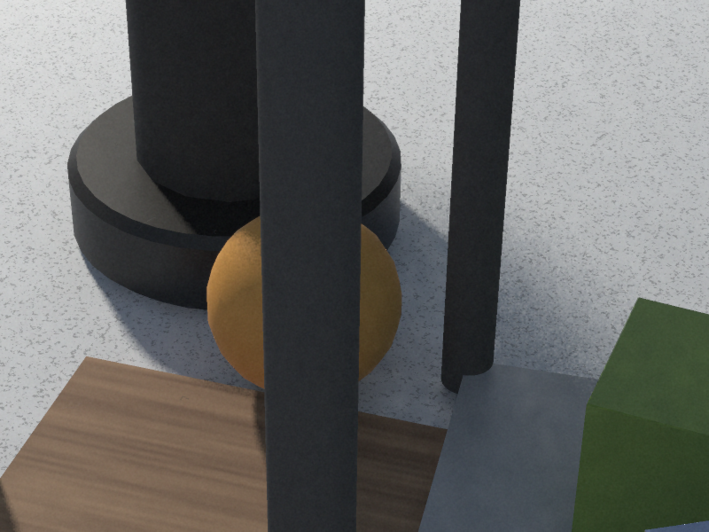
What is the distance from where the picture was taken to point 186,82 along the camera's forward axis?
0.630 m

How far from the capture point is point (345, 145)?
296 mm

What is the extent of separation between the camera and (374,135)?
0.700 meters

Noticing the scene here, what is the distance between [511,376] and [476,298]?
3.7 cm

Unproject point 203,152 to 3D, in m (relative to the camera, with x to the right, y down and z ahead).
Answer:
(-0.058, -0.044, 0.646)

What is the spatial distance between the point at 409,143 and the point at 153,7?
0.584 ft

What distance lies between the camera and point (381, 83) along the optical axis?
0.809 m

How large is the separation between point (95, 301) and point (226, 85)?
0.103 m

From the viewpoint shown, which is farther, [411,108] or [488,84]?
[411,108]

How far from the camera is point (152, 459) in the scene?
0.581 meters

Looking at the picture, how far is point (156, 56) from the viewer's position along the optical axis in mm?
632

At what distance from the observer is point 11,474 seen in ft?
1.883

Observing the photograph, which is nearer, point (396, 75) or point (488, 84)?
point (488, 84)

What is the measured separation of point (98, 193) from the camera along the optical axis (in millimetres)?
660

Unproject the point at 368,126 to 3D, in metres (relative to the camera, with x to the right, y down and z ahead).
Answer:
(0.006, -0.058, 0.706)

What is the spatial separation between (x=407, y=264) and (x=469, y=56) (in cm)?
16.3

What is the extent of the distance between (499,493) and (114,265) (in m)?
0.191

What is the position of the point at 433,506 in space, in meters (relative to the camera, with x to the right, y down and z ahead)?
(0.026, 0.078, 0.550)

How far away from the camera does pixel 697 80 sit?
2.675 feet

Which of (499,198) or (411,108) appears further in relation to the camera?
(411,108)

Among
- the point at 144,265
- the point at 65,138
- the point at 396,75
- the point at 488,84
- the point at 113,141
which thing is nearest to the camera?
the point at 488,84

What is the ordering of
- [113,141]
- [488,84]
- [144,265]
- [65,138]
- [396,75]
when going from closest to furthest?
[488,84]
[144,265]
[113,141]
[65,138]
[396,75]

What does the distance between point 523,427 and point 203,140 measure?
0.166 metres
